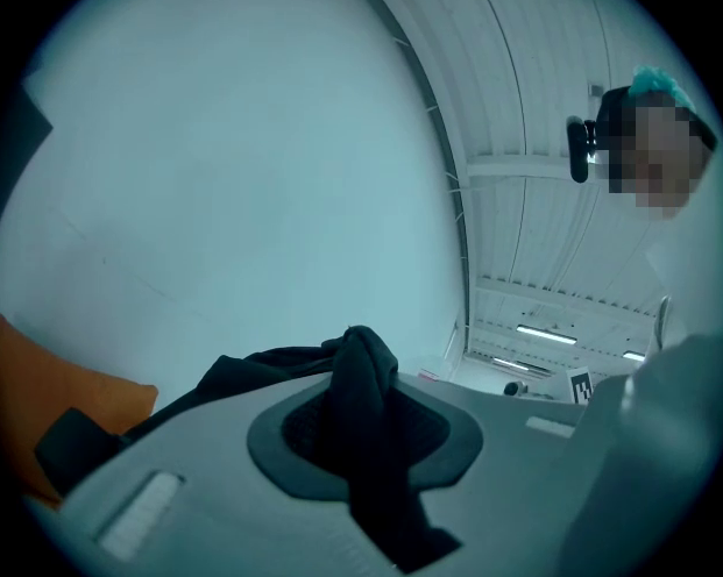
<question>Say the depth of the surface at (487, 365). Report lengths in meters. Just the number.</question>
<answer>4.732</answer>
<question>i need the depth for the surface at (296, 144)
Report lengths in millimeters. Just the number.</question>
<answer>422</answer>
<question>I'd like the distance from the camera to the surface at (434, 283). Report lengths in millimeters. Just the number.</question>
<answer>1524</answer>
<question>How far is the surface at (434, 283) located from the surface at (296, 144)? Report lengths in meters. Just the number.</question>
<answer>1.455</answer>
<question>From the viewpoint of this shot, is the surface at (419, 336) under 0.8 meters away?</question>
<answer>No.</answer>
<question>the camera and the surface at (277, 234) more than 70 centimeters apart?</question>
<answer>No.</answer>
